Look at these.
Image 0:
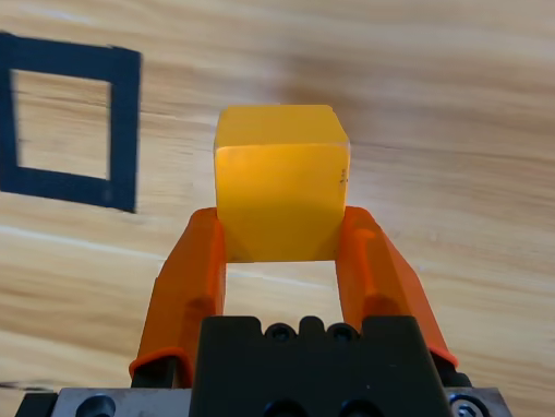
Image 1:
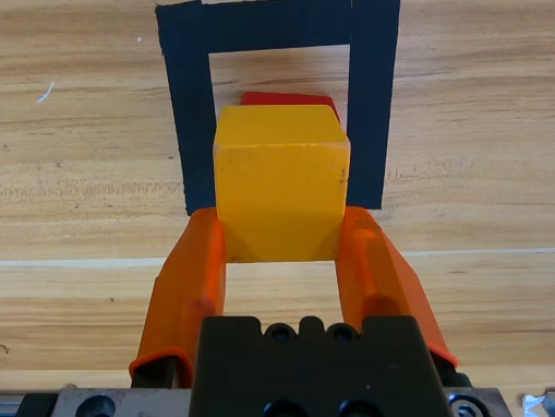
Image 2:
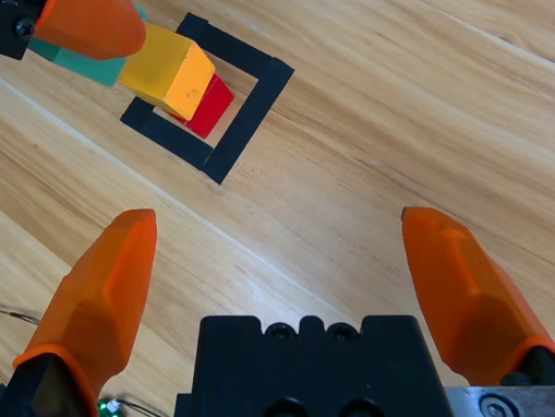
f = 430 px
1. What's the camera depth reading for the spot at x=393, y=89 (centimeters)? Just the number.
30.4
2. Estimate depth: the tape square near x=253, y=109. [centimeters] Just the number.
32.0
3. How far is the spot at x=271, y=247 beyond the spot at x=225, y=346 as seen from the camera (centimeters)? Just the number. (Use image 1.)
6.4
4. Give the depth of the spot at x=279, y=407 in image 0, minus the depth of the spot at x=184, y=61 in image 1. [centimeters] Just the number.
-11.9
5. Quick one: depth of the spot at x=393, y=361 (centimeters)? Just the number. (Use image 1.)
7.5
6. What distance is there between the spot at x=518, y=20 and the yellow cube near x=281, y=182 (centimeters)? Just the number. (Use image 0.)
17.5
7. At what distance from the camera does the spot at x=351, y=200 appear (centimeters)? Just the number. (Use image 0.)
26.1
